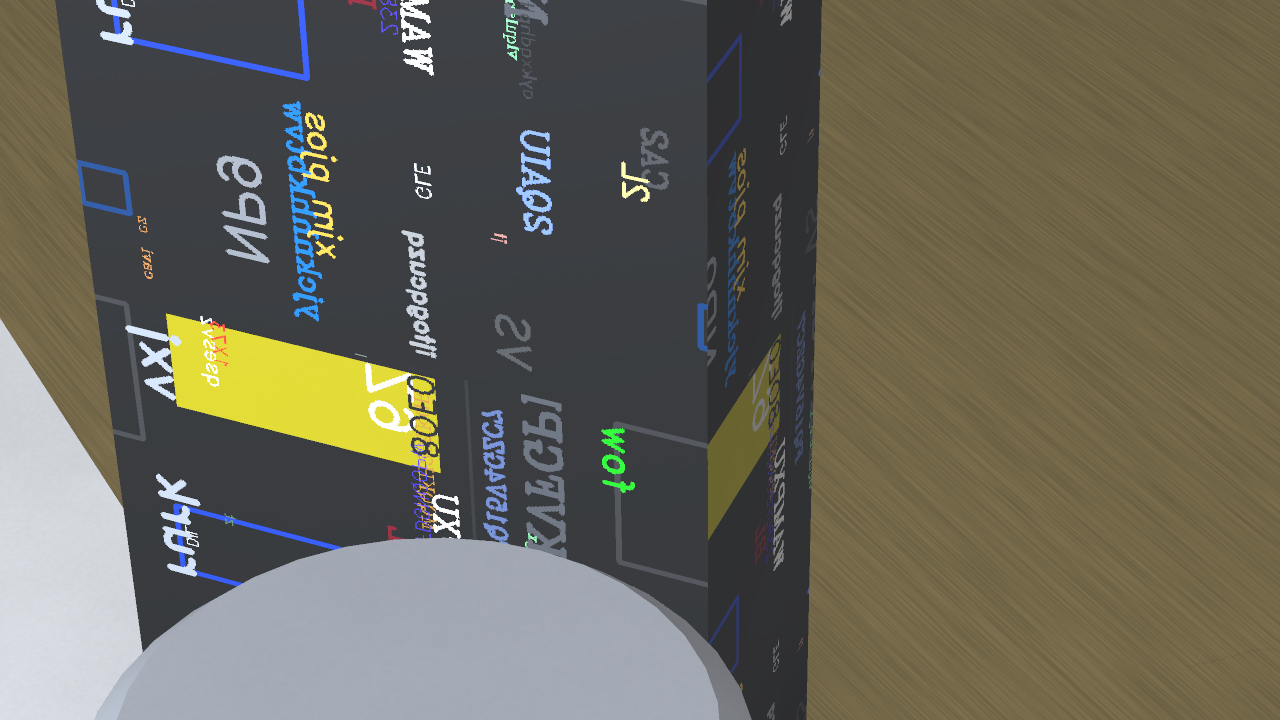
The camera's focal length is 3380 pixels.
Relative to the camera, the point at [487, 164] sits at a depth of 0.43 m.
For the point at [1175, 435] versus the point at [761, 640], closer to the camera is the point at [761, 640].
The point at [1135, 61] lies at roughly 0.68 m from the camera.
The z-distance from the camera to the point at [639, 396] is 0.44 m.
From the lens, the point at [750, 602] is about 0.48 m away.
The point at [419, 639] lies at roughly 0.38 m from the camera.
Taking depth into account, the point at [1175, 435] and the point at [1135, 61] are 0.12 m apart.
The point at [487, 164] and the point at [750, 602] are 0.08 m apart.
